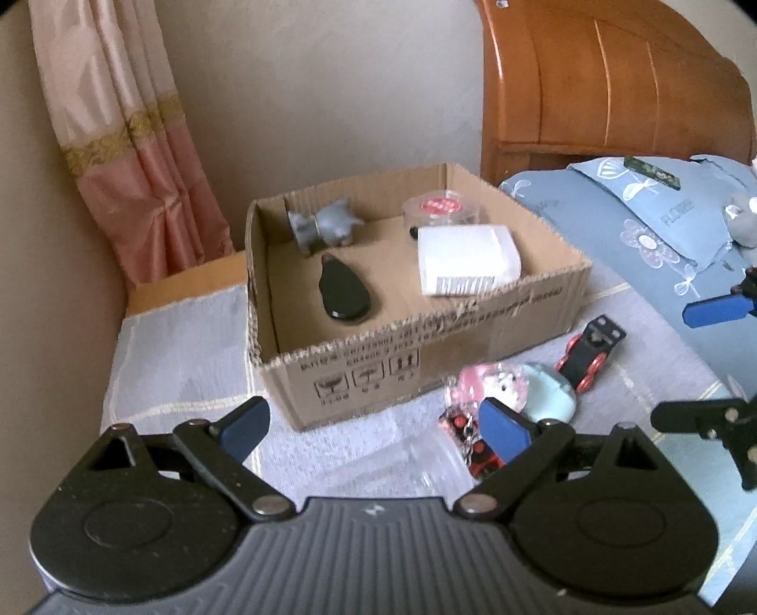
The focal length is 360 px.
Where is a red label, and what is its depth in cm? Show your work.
Location: (437, 206)
Edges: (420, 206), (462, 206)
Size in pixels = 462 − 420 = 42 px
Physical size ≈ 4.4 cm
Depth = focal length × physical size ÷ size in pixels = 360 × 4.4 ÷ 42 = 37.7 cm
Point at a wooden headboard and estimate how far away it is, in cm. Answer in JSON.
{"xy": [582, 80], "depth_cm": 63.3}
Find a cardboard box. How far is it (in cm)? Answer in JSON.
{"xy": [324, 370], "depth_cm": 20.5}
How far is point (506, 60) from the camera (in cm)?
59.5
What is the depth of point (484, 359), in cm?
25.7
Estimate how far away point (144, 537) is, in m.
0.043
